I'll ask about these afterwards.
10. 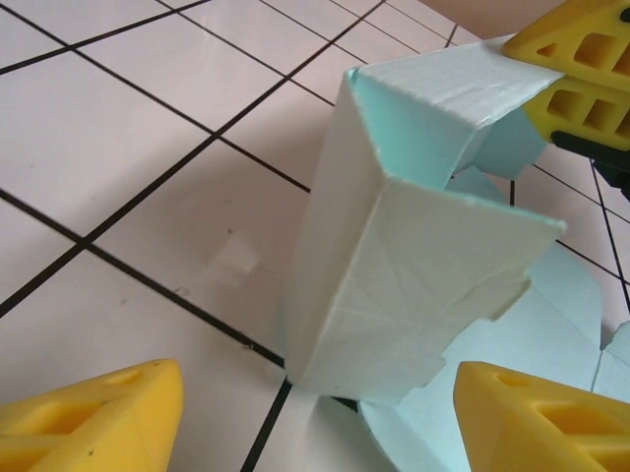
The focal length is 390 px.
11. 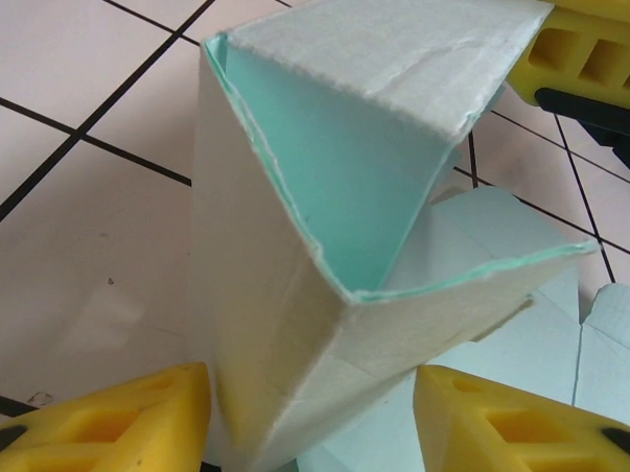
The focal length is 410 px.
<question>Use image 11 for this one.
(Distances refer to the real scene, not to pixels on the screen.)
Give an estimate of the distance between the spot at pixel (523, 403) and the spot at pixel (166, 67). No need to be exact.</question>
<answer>A string stretched from the spot at pixel (523, 403) to the spot at pixel (166, 67) would measure 22 cm.</answer>
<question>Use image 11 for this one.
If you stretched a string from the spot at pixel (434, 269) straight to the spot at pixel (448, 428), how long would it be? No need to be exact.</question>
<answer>The estimated distance from the spot at pixel (448, 428) to the spot at pixel (434, 269) is 13 cm.</answer>
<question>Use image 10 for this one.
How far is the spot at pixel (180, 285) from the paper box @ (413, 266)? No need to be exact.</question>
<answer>The actual distance between the spot at pixel (180, 285) and the paper box @ (413, 266) is close to 11 cm.</answer>
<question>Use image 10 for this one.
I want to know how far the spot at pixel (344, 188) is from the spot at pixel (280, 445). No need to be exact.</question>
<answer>The distance from the spot at pixel (344, 188) to the spot at pixel (280, 445) is 10 cm.</answer>
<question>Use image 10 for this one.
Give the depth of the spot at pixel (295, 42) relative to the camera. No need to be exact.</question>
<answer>The depth of the spot at pixel (295, 42) is 34 cm.</answer>
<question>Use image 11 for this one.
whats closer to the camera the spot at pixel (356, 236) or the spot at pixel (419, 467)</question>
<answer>Between the spot at pixel (356, 236) and the spot at pixel (419, 467), the one that comes first in depth is the spot at pixel (356, 236).</answer>
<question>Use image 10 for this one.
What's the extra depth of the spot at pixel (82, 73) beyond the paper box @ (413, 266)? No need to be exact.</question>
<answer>The extra depth of the spot at pixel (82, 73) over the paper box @ (413, 266) is 12 cm.</answer>
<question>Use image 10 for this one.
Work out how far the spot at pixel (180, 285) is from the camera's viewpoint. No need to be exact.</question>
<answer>The depth at the spot at pixel (180, 285) is 16 cm.</answer>
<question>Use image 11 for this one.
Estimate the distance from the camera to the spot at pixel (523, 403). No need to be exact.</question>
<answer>The depth at the spot at pixel (523, 403) is 7 cm.</answer>
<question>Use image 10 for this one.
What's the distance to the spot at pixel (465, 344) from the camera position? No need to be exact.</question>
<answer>The range from the camera to the spot at pixel (465, 344) is 20 cm.</answer>
